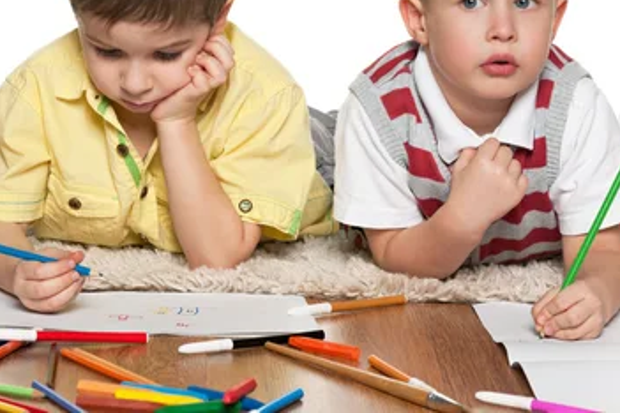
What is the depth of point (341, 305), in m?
1.70
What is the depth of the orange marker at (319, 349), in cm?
154.6
